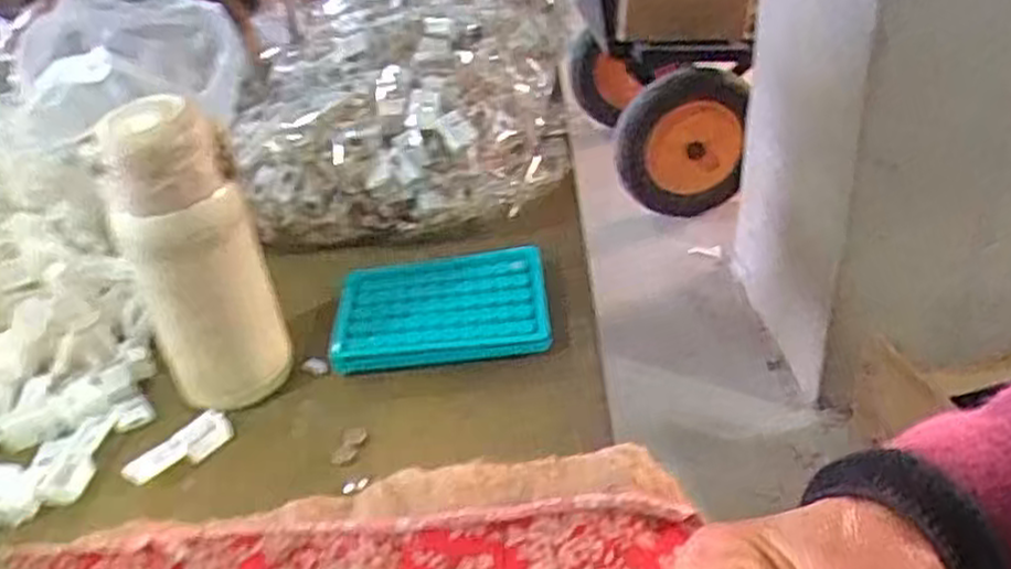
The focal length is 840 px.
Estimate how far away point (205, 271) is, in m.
0.439
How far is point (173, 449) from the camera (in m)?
0.459
